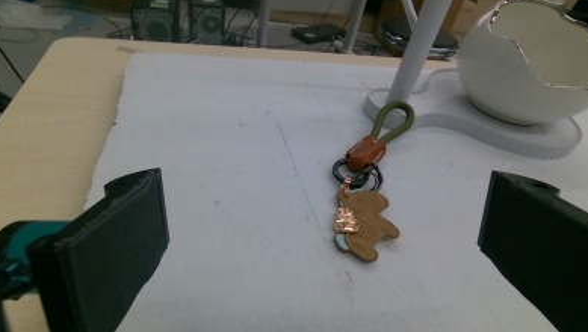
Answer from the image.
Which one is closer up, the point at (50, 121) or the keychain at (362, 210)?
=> keychain at (362, 210)
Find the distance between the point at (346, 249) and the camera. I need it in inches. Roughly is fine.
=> 8
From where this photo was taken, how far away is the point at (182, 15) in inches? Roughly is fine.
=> 61
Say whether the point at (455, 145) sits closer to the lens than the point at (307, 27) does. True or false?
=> true
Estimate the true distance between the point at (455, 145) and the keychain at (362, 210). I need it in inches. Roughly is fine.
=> 6
